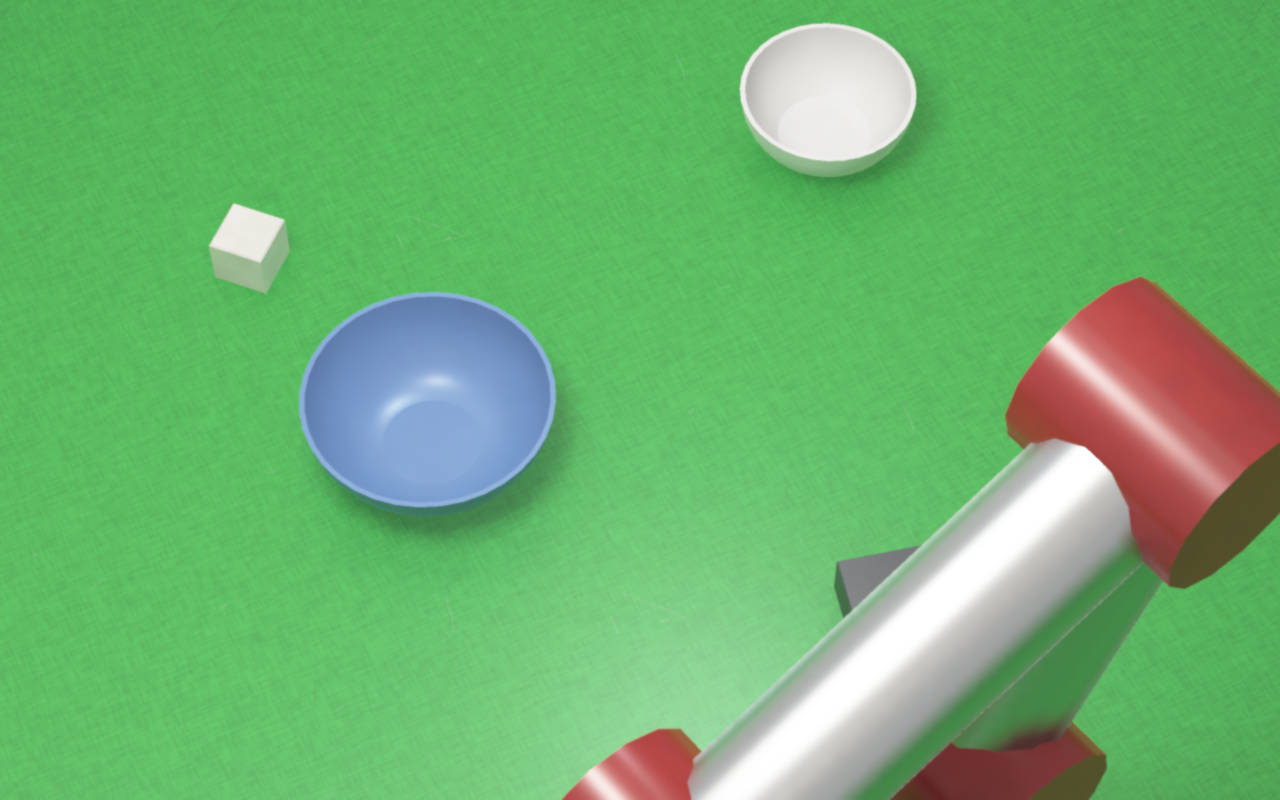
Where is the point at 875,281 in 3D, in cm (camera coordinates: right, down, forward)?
(14.7, -7.4, 182.9)

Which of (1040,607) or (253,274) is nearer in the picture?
(1040,607)

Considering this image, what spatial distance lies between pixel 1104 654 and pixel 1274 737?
1.132 ft

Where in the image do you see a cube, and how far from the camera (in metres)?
[249, 248], 1.798 metres

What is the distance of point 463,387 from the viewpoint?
1.778 meters

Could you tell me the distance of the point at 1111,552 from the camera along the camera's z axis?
1.279m

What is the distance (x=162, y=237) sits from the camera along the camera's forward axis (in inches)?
72.68

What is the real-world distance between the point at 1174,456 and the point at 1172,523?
2.9 cm

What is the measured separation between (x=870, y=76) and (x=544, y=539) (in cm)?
39.2

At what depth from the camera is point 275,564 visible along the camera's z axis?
1.717m

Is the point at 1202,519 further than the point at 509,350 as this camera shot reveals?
No

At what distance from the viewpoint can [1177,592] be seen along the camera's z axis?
5.606ft

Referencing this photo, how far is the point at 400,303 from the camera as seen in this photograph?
175.7 cm

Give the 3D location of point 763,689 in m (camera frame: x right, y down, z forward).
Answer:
(0.071, 0.165, 1.673)

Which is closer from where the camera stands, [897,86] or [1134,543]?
[1134,543]

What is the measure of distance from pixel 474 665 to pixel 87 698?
0.221m

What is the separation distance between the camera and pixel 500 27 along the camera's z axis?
194.1cm

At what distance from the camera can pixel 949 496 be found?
68.66 inches
